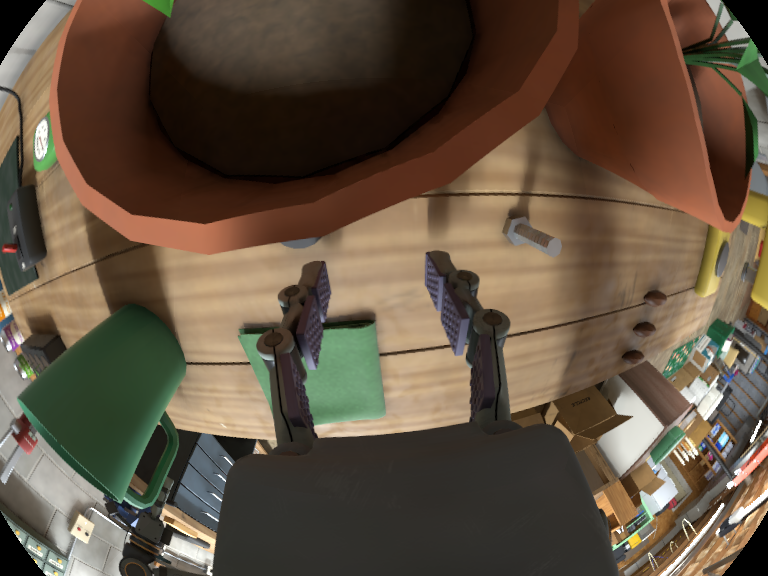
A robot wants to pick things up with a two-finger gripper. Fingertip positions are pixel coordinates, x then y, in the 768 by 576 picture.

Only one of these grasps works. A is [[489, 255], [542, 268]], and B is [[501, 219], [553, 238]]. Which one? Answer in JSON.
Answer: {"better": "B", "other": "slips"}

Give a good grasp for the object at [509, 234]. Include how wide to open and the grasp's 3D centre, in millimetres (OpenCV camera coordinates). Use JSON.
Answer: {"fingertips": [[504, 206], [546, 258]], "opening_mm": 53, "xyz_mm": [95, -36, 158]}

